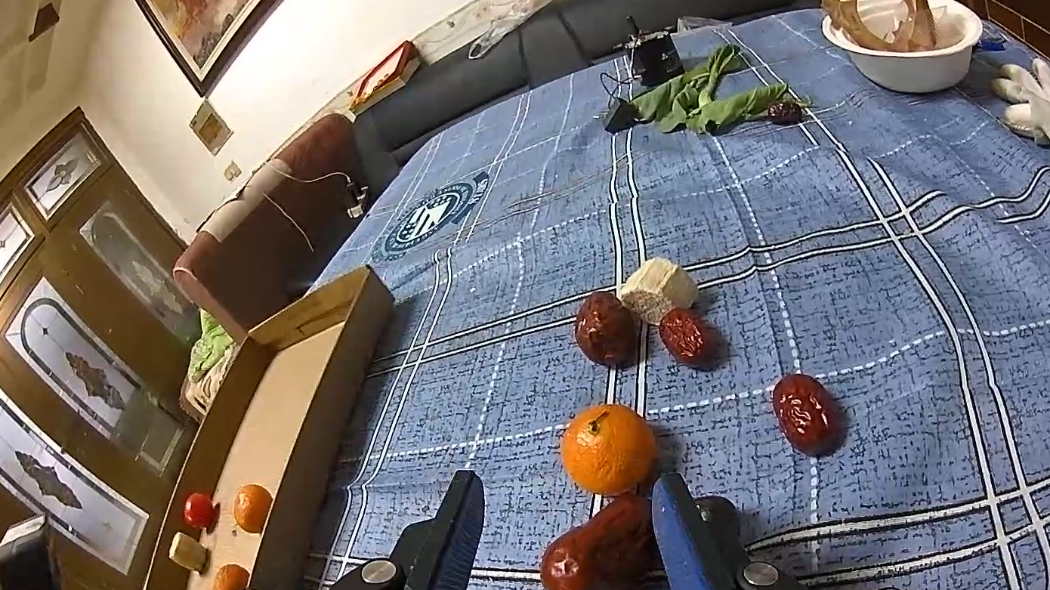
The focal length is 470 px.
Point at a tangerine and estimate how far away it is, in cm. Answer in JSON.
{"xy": [609, 449], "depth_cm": 16.4}
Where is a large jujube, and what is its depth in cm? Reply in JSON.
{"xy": [597, 557], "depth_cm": 13.8}
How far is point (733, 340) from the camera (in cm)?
19.9
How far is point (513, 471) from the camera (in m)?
0.21
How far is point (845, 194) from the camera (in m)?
0.22
